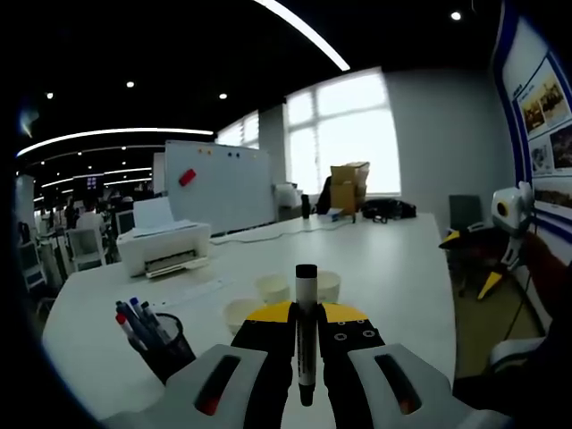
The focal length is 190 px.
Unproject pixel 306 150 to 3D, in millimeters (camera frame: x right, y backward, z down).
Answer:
(64, -2821, -1008)

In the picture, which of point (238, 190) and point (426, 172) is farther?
point (426, 172)

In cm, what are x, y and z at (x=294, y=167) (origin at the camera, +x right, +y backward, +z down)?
(-12.3, -302.4, -78.2)

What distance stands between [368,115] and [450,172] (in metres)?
1.262

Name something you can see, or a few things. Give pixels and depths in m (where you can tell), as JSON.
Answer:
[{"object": "black whiteboard marker", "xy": [307, 291], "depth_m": 0.105}, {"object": "black mesh pen holder", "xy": [166, 347]}, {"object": "white table", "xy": [393, 268], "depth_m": 0.526}]

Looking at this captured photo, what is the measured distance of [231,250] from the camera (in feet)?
2.777

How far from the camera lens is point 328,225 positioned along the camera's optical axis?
51.34 inches

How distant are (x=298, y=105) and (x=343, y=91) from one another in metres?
0.846

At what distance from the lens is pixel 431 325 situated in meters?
0.245

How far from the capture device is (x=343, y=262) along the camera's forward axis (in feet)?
2.081

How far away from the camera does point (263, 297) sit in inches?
12.54

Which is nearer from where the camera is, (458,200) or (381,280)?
(381,280)

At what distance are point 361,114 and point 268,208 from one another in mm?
1779

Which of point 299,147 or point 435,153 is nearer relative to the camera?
point 435,153

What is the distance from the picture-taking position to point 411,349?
0.208 m

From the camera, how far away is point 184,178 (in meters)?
0.942

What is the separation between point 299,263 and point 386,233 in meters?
0.553

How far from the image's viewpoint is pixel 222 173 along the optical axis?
3.867ft
